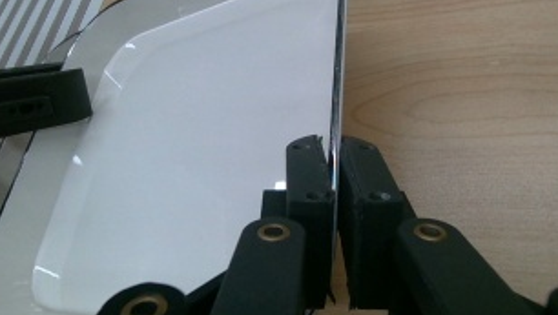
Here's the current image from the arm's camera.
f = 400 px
the point at (x=540, y=255) z distance from camera = 0.11 m
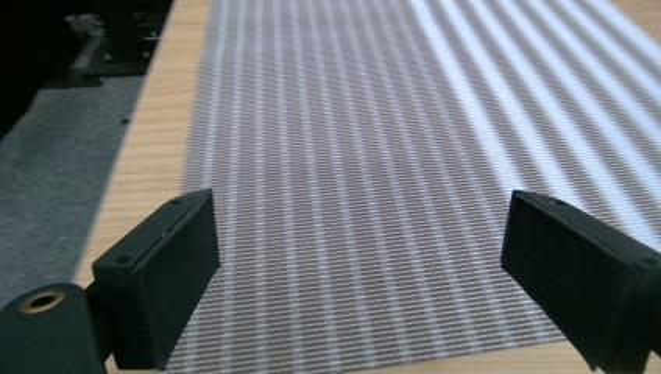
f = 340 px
the point at (x=306, y=50) z distance from camera = 0.22 m
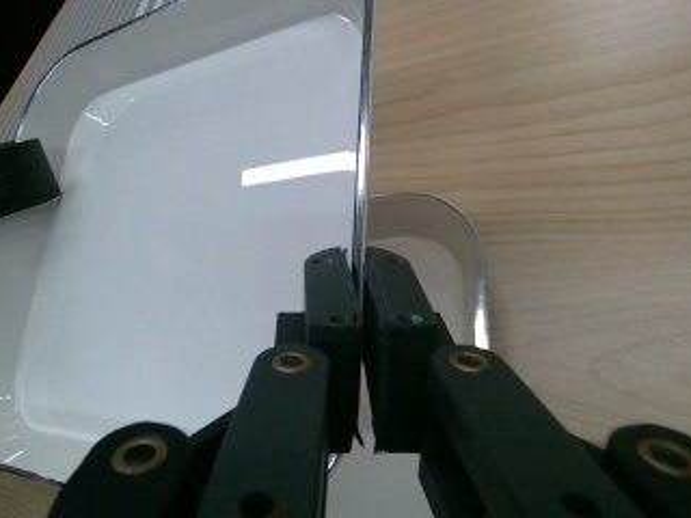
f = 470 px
the point at (x=286, y=87) z distance from camera = 0.16 m
